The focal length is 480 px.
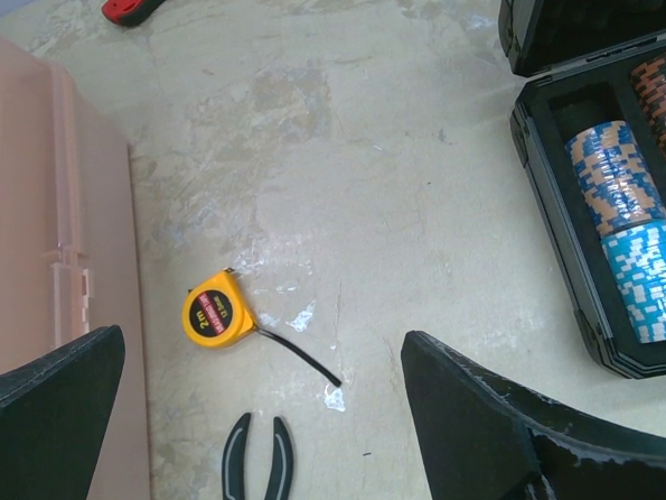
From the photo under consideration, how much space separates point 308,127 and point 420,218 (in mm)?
132

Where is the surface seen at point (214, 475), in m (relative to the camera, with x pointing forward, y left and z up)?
(0.387, 0.098, -0.186)

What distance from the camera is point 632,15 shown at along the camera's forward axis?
13.83 inches

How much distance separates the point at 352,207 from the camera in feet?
1.367

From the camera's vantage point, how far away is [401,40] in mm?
443

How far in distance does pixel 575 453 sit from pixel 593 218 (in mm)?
300

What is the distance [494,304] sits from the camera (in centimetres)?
37.8

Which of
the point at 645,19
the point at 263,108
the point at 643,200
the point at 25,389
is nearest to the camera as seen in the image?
the point at 25,389

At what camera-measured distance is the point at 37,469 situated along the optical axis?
9.0cm

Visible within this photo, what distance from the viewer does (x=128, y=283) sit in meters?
0.408

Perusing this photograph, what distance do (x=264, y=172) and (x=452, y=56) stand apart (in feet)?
0.629

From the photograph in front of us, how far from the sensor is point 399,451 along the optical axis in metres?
0.367

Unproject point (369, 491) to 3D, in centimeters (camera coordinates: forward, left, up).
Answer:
(36.4, -2.7, -18.2)

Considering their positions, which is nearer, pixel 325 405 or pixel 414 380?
pixel 414 380

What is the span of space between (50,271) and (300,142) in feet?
0.773

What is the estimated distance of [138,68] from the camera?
49.7 centimetres

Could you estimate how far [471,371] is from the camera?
4.28 inches

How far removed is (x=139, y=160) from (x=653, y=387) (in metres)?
0.467

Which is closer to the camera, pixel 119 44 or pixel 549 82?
pixel 549 82

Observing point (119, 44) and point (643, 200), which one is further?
point (119, 44)

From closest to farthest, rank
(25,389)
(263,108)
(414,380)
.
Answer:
1. (25,389)
2. (414,380)
3. (263,108)

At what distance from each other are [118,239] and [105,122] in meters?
0.114

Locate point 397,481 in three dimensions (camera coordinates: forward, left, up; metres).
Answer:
(0.362, -0.048, -0.172)
